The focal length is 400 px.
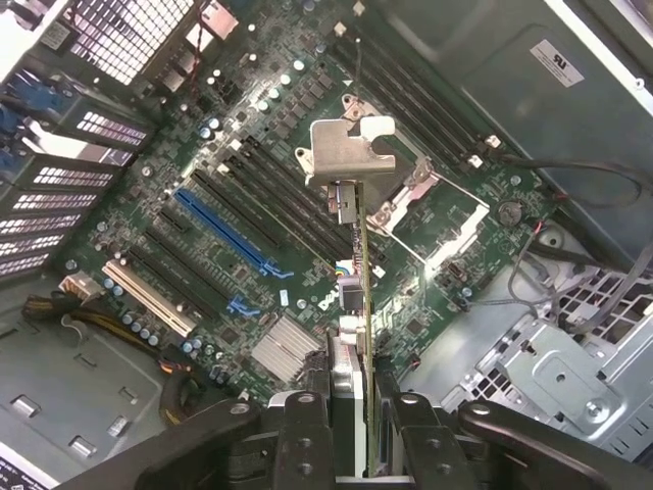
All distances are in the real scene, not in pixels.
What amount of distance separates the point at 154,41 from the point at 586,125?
27.8 cm

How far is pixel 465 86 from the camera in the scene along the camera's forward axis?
0.308 m

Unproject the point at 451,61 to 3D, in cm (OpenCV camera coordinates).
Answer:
(9.3, -14.0, 29.6)

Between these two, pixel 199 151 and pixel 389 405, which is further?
pixel 199 151

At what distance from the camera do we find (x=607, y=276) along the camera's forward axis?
327mm

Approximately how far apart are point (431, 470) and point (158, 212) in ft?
0.964

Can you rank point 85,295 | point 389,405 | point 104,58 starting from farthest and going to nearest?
point 85,295 > point 104,58 > point 389,405

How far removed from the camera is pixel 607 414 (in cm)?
27.5

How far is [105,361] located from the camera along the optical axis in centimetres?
29.3

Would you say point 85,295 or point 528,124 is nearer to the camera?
point 528,124

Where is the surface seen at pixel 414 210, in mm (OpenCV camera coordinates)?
(74, -32, 331)

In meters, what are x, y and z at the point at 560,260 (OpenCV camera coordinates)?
(0.213, 0.010, 0.360)

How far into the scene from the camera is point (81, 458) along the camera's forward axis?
21.9cm

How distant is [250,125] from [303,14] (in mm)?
94

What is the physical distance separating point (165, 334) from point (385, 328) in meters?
0.185

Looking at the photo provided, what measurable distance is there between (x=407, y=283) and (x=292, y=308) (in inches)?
3.91

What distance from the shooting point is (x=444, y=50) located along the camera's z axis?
29.1cm

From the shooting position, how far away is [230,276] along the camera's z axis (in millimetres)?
333

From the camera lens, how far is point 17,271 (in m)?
0.287

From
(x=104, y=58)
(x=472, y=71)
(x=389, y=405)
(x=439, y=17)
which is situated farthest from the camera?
(x=472, y=71)

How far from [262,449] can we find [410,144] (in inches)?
10.82

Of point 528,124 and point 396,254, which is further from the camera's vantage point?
point 396,254

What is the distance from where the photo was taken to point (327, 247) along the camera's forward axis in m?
0.329
